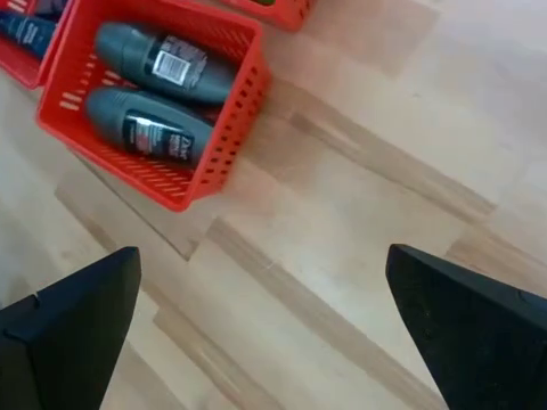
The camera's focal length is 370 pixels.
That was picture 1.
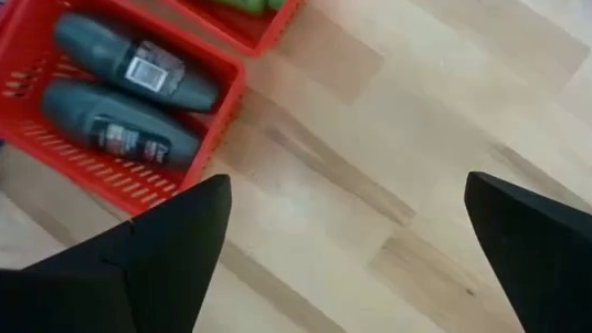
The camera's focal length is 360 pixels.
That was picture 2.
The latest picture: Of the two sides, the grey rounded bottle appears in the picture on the left.
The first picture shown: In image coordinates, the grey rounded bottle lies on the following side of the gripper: left.
